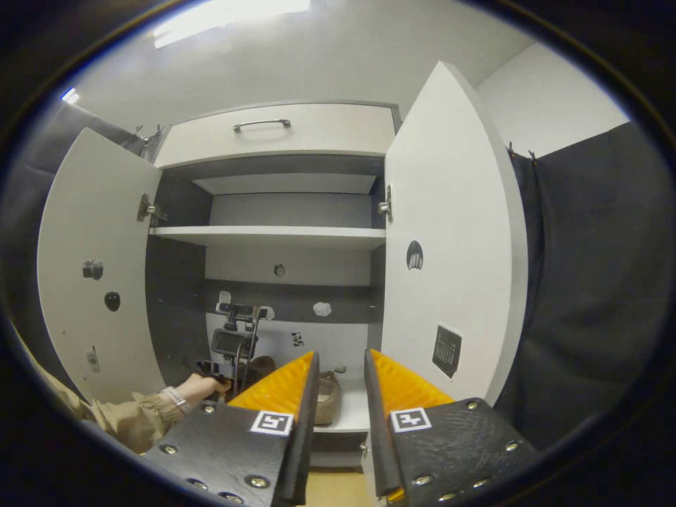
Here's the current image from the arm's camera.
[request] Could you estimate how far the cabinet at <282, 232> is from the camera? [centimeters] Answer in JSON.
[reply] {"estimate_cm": 37.1}
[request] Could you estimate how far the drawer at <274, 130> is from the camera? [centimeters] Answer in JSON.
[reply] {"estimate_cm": 35.5}
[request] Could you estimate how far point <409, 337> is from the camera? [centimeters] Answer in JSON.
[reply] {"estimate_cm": 21.7}
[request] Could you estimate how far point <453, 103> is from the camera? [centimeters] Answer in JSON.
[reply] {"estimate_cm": 12.4}
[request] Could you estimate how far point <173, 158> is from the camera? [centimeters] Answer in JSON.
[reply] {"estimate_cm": 34.2}
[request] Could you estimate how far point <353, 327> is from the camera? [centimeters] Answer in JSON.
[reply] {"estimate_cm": 60.9}
